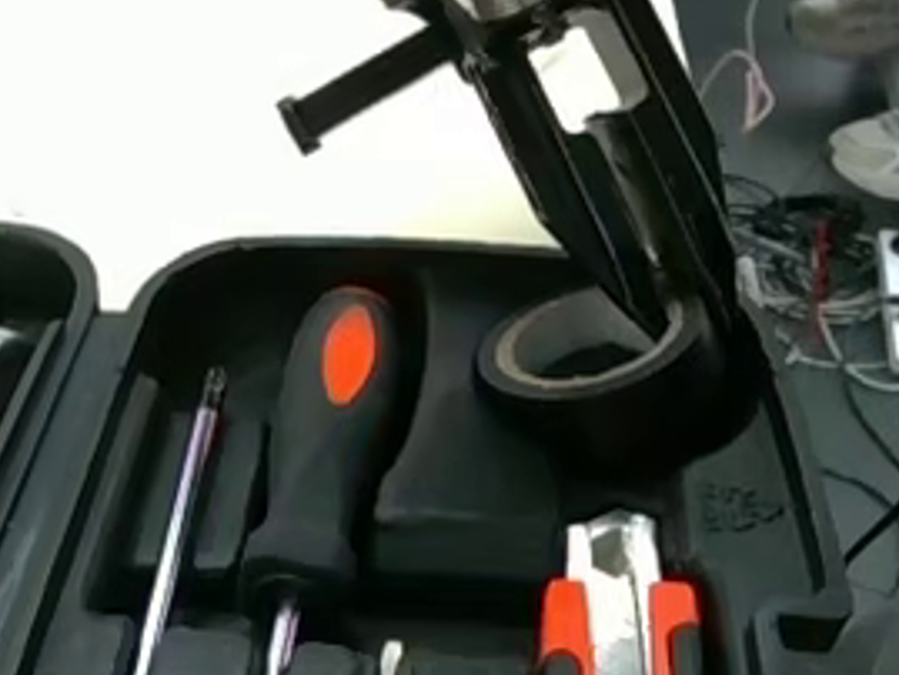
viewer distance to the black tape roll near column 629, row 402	0.259 m
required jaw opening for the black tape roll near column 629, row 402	0.045 m
